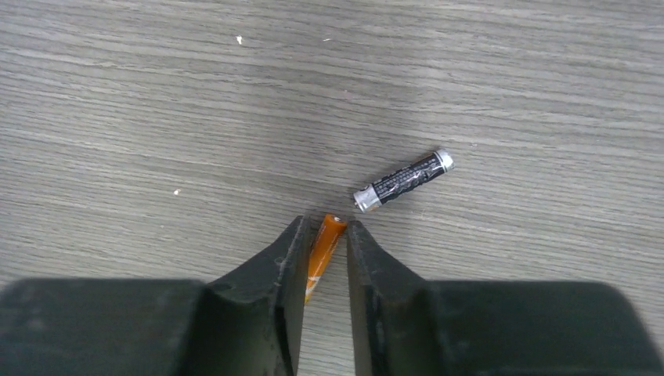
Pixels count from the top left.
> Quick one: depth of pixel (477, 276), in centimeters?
15.2 cm
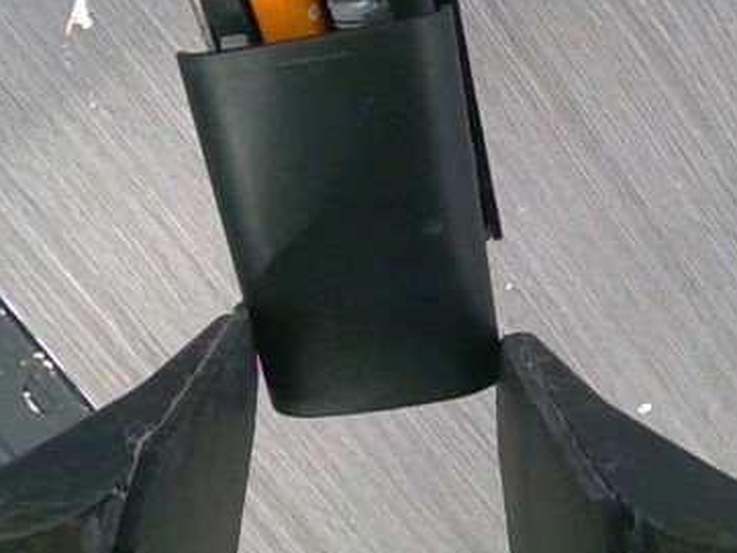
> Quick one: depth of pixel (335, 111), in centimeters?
12.3 cm
